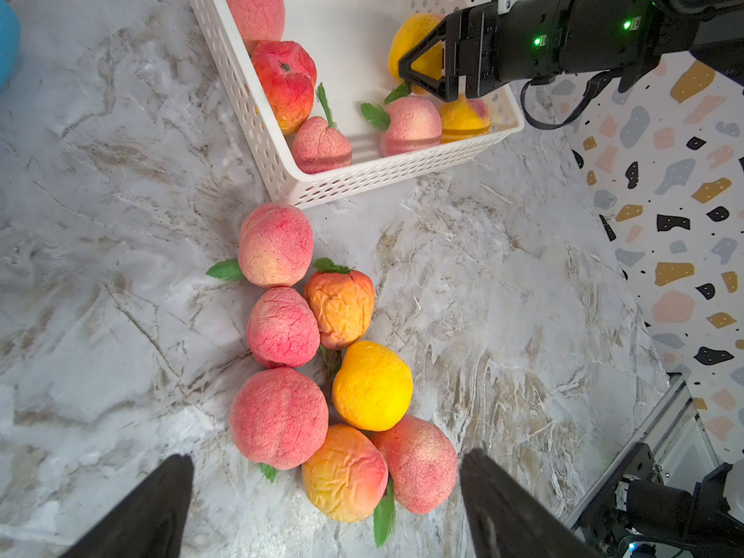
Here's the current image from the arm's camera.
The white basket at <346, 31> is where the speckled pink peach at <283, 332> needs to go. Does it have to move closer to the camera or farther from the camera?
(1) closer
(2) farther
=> (2)
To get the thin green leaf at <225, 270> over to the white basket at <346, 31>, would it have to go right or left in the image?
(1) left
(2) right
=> (2)
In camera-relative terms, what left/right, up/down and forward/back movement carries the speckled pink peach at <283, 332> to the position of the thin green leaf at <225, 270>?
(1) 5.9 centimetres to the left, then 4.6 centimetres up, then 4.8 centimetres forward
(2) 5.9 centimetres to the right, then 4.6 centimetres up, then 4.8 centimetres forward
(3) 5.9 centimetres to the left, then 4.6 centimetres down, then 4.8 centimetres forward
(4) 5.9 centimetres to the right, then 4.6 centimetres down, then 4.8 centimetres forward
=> (1)
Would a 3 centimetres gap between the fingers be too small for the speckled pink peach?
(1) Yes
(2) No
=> (1)
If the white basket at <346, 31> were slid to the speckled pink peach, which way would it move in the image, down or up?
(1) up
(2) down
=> (2)
